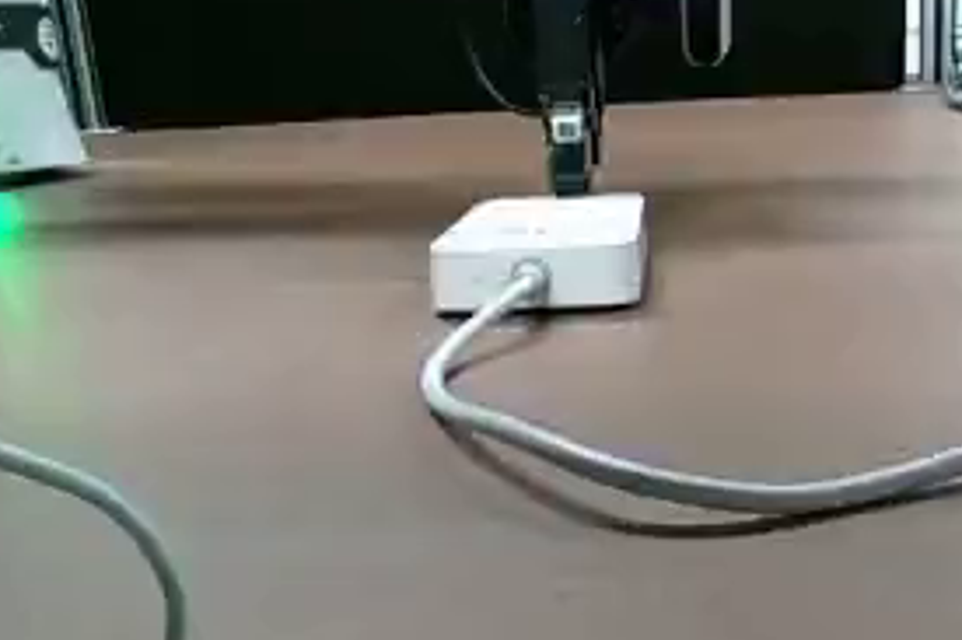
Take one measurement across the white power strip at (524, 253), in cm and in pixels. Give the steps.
True size ≈ 8.7 cm
Edge pixels: (430, 257), (644, 249)
Apparent size = √((644 - 430)² + (257 - 249)²) = 214 px
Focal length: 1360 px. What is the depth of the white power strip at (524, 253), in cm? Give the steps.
Depth = focal length · true size / apparent size = 1360 · 8.7 / 214 = 55.3 cm
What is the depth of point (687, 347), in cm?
49.9
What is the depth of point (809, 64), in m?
1.82
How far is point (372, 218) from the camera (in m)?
0.88
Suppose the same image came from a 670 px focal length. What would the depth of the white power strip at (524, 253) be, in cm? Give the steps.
Depth = focal length · true size / apparent size = 670 · 8.7 / 214 = 27.2 cm
